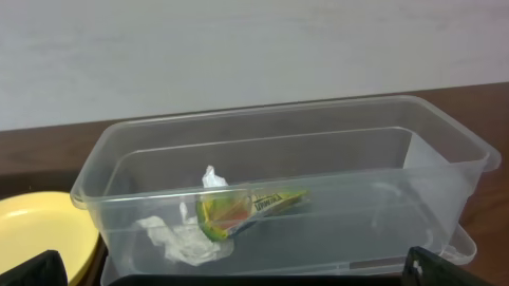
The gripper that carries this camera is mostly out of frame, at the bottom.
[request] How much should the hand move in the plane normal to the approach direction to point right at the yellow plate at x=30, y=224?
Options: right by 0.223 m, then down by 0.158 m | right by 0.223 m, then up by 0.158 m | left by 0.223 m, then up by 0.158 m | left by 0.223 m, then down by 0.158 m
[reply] left by 0.223 m, then down by 0.158 m
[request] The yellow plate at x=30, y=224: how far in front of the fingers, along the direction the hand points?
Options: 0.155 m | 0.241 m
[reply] 0.241 m
